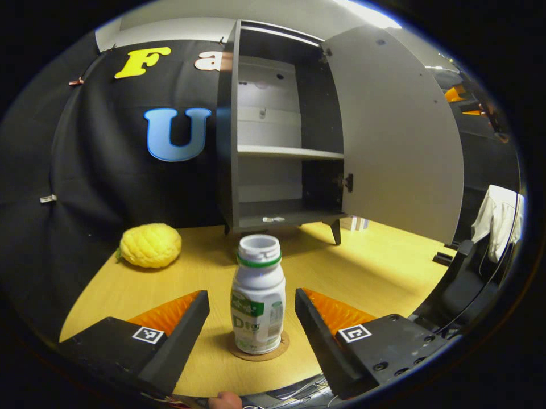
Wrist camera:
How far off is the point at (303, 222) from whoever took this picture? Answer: 49.6 cm
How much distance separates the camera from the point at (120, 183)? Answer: 58.4 cm
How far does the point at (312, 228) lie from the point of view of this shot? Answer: 79.2 cm
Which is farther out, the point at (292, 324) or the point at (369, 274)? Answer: The point at (369, 274)
